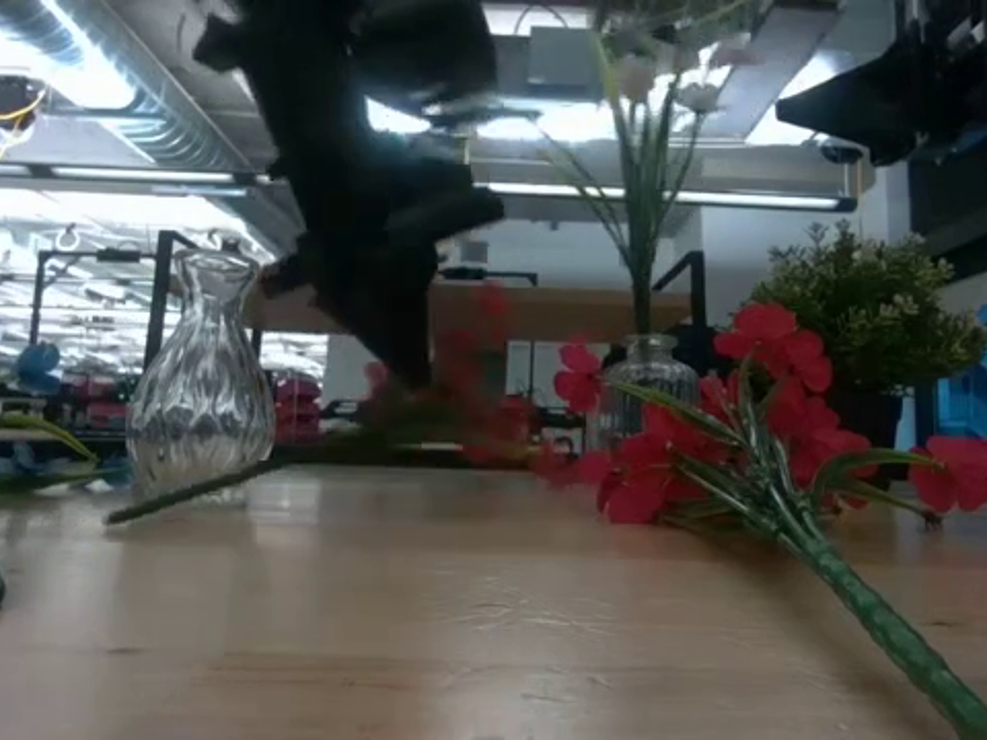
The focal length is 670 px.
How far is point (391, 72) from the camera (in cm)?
35.1
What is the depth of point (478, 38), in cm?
34.8
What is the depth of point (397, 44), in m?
0.342
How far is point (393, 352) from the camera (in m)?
0.387
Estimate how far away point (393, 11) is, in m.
0.338
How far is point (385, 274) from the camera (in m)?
0.353
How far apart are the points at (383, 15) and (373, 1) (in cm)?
1.0
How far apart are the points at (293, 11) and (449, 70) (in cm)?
10.0
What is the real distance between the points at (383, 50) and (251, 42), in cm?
6.6
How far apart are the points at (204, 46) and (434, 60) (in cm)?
11.8
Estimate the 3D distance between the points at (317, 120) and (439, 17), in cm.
8.1
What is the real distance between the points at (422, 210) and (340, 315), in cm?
11.1
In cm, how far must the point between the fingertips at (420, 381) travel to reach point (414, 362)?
1.6
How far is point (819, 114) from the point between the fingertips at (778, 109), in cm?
2.5
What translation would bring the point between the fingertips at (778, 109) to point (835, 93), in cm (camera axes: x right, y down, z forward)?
2.6, -0.2, -1.9
